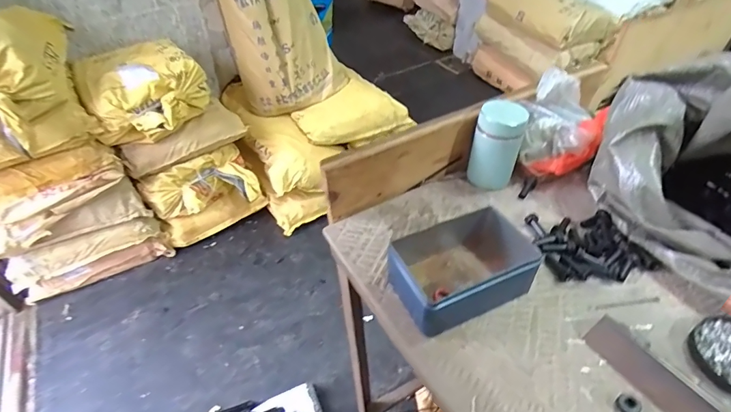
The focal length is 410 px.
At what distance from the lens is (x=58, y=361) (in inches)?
55.93

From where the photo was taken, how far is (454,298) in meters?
0.403

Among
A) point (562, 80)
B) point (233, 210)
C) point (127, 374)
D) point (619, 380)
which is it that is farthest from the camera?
point (233, 210)

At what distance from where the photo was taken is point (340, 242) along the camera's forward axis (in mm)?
547

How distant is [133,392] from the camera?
4.226 ft

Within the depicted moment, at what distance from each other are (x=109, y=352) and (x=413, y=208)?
1359 millimetres

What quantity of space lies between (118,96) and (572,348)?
1.566 m

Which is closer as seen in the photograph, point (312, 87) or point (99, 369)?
point (99, 369)

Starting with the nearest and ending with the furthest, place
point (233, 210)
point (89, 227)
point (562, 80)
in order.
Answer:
point (562, 80), point (89, 227), point (233, 210)

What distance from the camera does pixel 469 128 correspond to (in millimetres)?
597

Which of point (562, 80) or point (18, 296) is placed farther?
point (18, 296)

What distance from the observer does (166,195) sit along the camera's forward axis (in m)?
1.630

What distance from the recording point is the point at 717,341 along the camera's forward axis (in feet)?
1.367

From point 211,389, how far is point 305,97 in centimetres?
119.3

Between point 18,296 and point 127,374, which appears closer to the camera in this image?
point 127,374

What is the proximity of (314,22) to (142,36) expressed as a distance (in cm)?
79.7

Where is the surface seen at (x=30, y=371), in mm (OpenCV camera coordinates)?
(-1127, 556, 1394)

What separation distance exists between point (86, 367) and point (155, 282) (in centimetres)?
37.0

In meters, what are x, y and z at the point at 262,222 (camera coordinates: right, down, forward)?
(-0.473, 0.075, 1.892)

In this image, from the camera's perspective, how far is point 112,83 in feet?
4.538

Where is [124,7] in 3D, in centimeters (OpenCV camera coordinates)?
(-99.2, -81.9, 170.3)

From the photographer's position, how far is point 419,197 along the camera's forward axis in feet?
1.976

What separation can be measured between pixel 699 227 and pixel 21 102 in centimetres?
167.8
